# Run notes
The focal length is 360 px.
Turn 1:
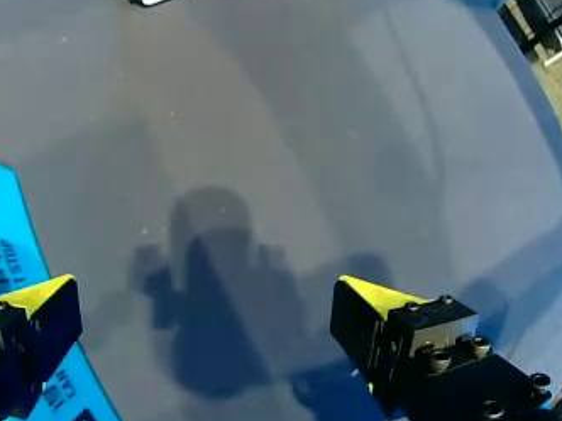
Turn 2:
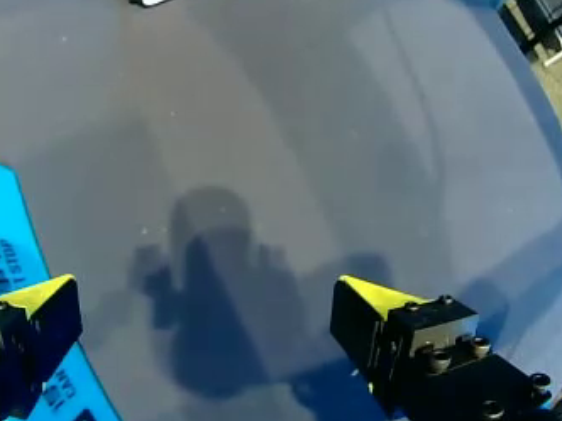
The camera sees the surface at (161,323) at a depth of 28.9 centimetres.
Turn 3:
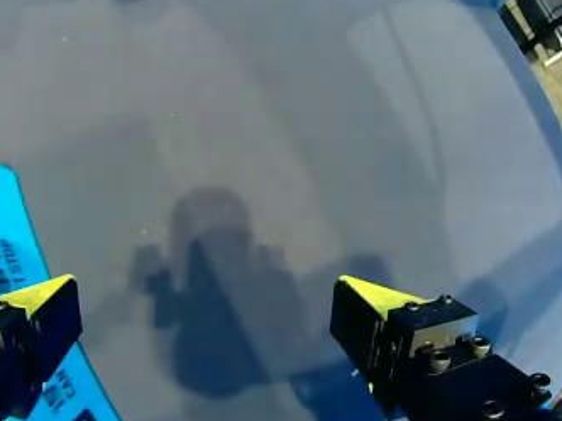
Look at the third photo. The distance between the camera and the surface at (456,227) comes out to 34.5 centimetres.
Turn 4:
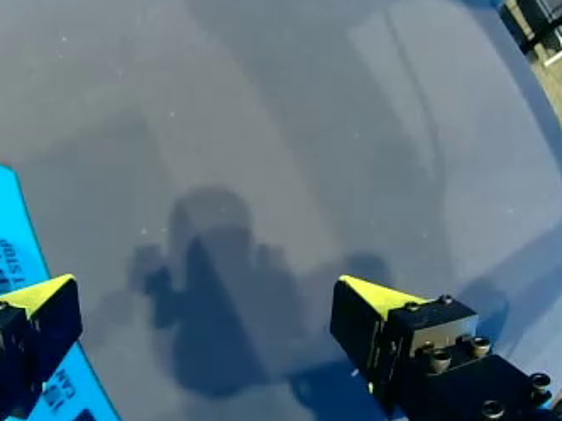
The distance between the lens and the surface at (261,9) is 33.4 centimetres.
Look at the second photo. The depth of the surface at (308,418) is 30.3 centimetres.
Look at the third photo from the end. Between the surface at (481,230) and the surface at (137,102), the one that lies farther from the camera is the surface at (481,230).
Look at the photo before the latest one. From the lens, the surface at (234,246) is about 30.6 centimetres away.
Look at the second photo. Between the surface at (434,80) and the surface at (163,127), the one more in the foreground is the surface at (163,127).
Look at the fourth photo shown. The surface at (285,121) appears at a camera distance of 32.5 centimetres.
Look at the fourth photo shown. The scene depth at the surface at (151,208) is 29.7 centimetres.
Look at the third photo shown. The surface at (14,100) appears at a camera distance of 28.0 centimetres.
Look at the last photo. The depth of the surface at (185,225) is 30.1 centimetres.
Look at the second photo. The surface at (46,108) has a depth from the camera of 28.6 centimetres.
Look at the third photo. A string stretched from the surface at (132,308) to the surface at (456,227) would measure 32.1 centimetres.
